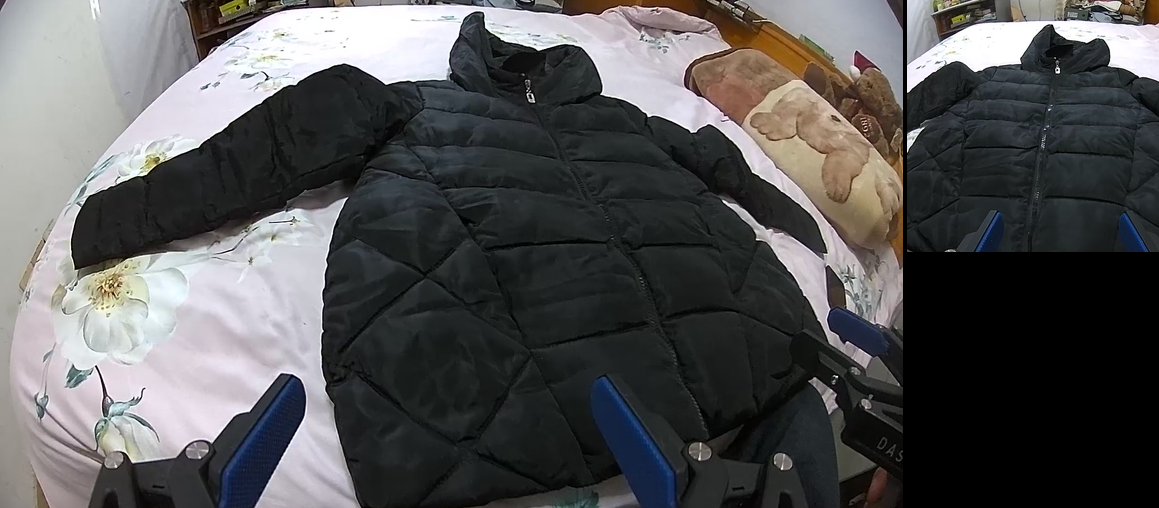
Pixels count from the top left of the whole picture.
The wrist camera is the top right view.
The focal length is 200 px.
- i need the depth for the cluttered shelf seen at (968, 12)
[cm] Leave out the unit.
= 172
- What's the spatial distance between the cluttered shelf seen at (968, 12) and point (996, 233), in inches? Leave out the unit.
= 84
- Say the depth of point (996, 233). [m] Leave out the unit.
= 0.10
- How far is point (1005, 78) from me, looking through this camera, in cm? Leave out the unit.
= 49
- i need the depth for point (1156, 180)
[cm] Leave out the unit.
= 22
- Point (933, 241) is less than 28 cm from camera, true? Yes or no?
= yes
